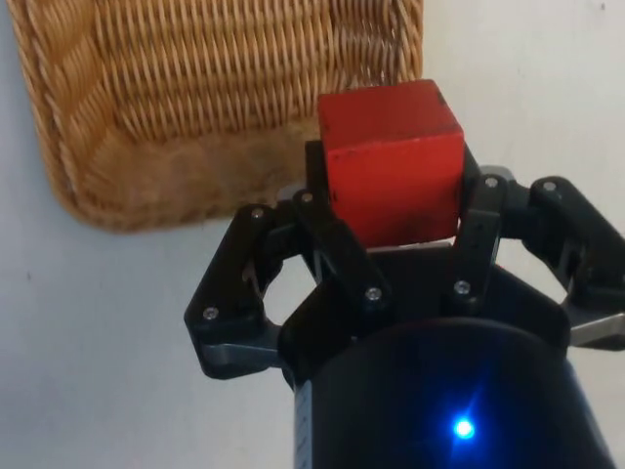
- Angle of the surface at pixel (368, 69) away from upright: 23 degrees
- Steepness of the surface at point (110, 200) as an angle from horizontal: 72 degrees
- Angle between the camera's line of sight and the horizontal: 59 degrees
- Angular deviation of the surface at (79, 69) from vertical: 18 degrees
